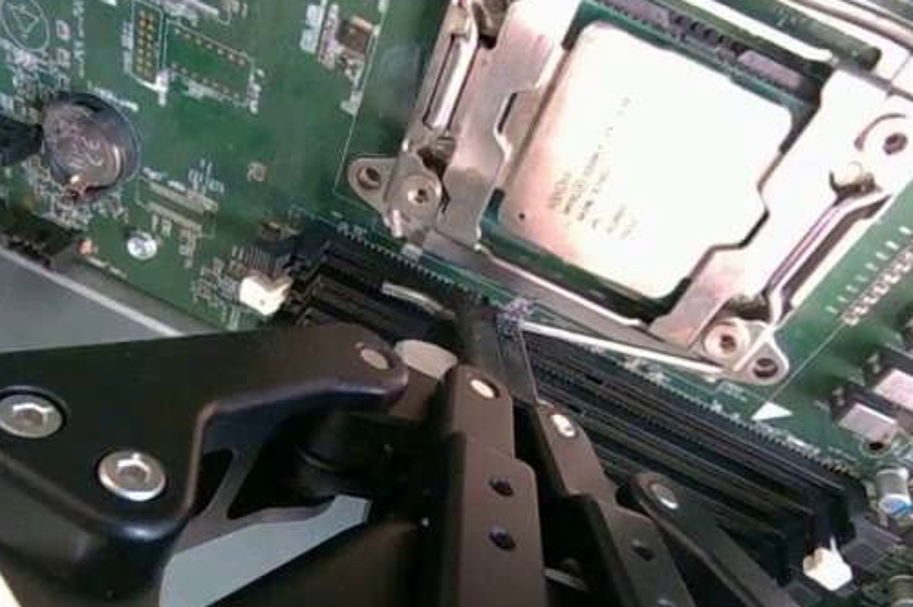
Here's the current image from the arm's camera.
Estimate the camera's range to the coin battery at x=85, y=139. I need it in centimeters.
16.6 cm

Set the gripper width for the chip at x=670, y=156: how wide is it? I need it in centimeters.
4.3 cm

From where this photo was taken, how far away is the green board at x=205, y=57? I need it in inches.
5.9 in

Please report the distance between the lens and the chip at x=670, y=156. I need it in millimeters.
127 mm

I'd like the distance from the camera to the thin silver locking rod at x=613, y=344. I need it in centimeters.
15.8 cm

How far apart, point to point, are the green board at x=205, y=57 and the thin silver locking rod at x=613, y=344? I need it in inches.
4.2 in

